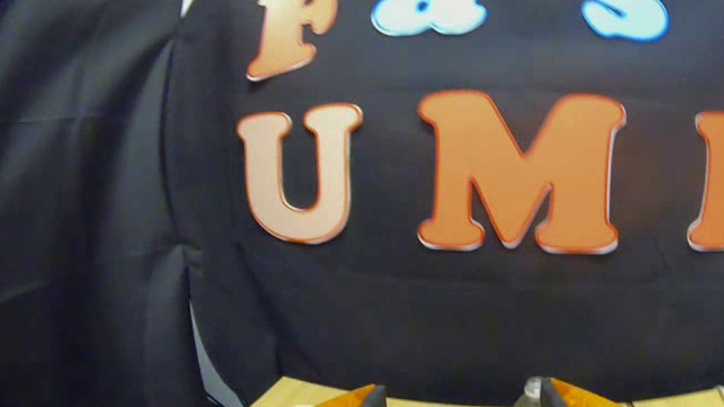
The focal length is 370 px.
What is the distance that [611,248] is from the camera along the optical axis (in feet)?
1.404

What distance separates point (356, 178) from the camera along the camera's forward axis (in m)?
0.568

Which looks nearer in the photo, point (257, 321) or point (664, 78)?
point (664, 78)

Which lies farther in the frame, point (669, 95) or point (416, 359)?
point (416, 359)

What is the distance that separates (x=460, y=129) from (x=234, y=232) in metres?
0.505

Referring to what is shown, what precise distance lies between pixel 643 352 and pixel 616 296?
0.166m

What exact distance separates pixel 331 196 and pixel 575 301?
0.443 m

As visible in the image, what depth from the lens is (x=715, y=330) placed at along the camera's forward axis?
0.362 metres

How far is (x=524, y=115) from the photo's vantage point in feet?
1.461

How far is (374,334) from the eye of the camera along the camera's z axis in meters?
0.633

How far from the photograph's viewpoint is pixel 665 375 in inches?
16.60

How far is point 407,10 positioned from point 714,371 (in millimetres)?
963

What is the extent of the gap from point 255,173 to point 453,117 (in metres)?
0.377

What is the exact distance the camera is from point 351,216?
1.929ft

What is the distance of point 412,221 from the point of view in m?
0.545

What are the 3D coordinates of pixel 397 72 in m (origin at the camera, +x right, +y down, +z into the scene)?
(0.044, -0.223, 0.503)

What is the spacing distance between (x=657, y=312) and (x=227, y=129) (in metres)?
0.877

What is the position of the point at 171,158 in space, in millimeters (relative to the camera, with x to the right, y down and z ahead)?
(-461, -120, 762)

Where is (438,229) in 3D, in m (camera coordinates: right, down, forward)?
(0.114, 0.045, 0.528)

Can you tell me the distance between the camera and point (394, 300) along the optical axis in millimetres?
592

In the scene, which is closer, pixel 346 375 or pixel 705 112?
pixel 705 112
